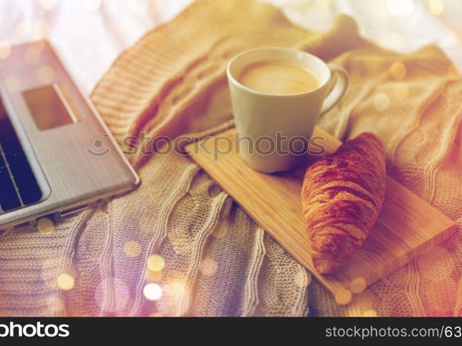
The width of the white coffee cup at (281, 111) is 0.115 metres.
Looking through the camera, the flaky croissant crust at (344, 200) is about 0.574 metres away.
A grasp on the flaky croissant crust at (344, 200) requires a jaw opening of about 0.066 metres.
